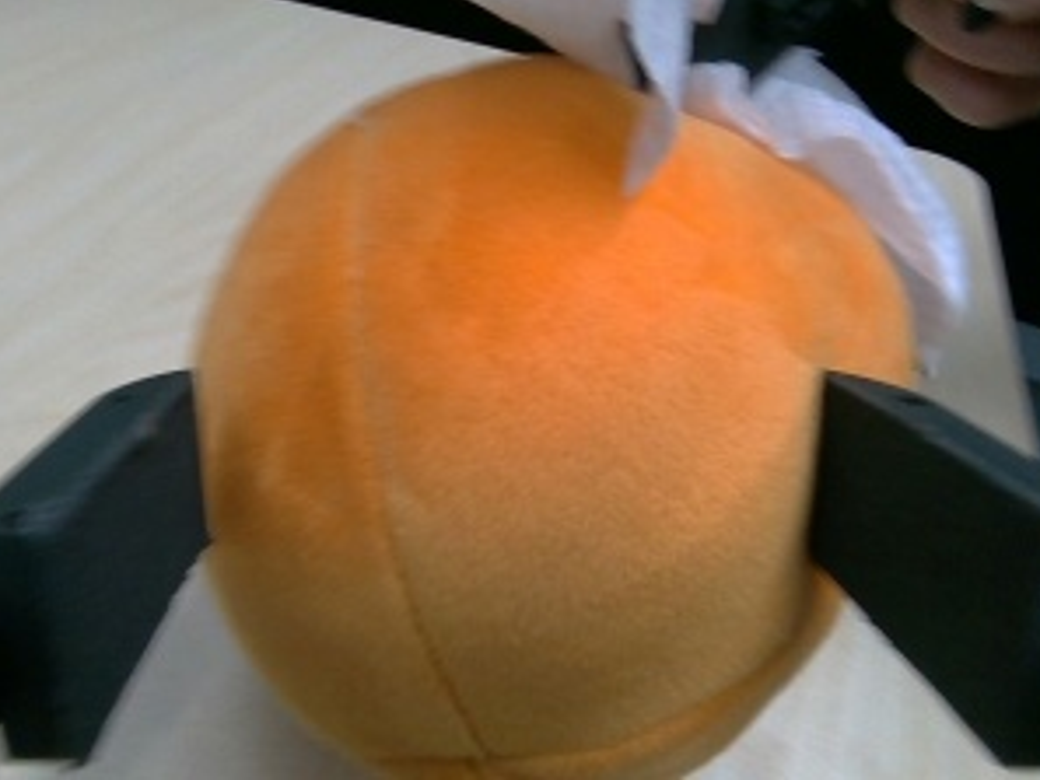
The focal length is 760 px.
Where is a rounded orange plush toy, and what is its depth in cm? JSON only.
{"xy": [520, 348], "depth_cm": 9.3}
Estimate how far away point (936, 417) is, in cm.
7.8
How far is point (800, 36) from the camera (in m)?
0.122
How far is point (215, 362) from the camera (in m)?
0.094
